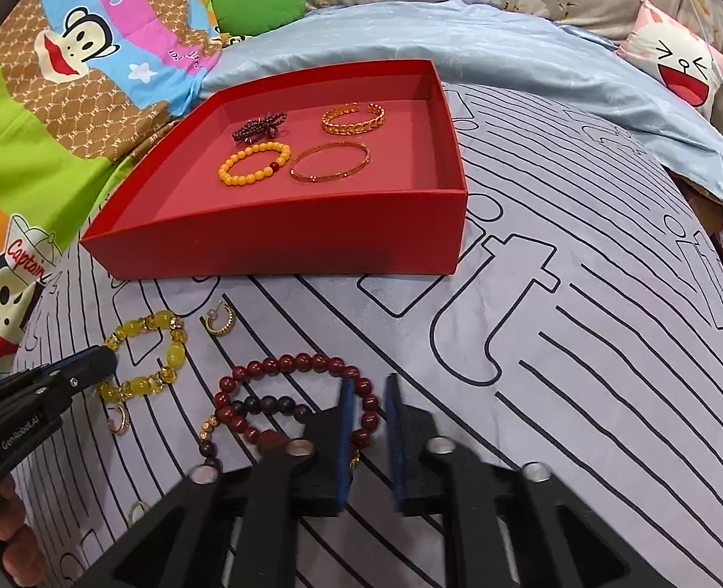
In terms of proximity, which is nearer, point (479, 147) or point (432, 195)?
point (432, 195)

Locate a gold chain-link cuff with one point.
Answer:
(354, 118)

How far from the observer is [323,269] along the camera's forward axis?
15.3cm

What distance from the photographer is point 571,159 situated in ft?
0.649

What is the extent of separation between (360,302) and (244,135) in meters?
0.218

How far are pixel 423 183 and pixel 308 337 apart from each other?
0.395 feet

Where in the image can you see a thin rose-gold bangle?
(331, 162)

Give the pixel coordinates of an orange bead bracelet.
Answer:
[254, 163]

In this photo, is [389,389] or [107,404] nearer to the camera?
[389,389]

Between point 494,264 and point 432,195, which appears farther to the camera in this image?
point 494,264

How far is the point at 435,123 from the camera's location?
210 millimetres

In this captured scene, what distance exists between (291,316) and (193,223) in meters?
0.066

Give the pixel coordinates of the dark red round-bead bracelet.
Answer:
(298, 365)

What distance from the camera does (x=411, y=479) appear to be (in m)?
0.067

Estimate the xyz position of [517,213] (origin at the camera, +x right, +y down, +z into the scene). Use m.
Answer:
(0.093, -0.050, 0.168)

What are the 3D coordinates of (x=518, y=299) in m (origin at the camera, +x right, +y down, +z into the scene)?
(0.075, 0.002, 0.136)

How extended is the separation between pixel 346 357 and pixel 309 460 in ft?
0.213

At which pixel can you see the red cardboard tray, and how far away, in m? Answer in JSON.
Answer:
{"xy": [288, 246], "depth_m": 0.139}

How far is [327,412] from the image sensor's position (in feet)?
0.306

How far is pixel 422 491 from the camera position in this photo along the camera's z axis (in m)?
0.063

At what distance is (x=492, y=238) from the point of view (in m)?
0.159

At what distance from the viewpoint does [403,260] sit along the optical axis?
14.1 centimetres

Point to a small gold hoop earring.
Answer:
(221, 319)
